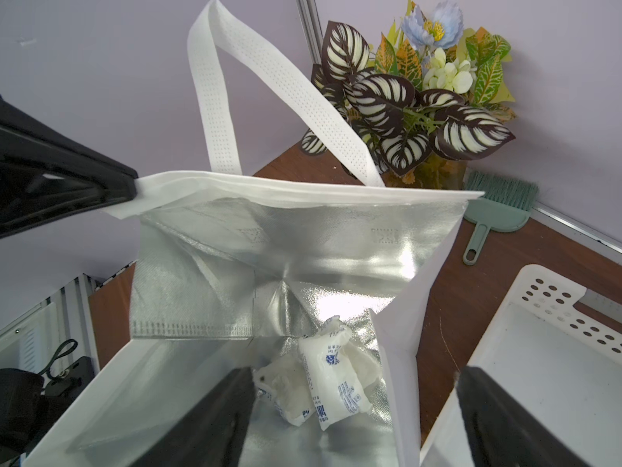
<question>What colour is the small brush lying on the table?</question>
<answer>The small brush is greyish green.</answer>
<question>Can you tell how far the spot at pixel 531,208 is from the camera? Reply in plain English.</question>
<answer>In this image, the depth of the spot at pixel 531,208 is roughly 16.0 inches.</answer>
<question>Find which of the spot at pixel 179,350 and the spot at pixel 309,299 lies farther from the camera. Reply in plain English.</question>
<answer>In this photo, of the spot at pixel 179,350 and the spot at pixel 309,299, the more distant one is the spot at pixel 309,299.</answer>
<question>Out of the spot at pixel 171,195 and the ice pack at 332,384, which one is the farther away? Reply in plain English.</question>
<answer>Given the spot at pixel 171,195 and the ice pack at 332,384, the farther one from the lens is the ice pack at 332,384.</answer>
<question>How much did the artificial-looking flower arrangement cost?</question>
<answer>Can't tell from the photo</answer>
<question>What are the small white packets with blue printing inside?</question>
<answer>A silver-lined bag</answer>
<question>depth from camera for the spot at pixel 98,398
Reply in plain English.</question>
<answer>The camera's distance to the spot at pixel 98,398 comes out to 7.4 inches.</answer>
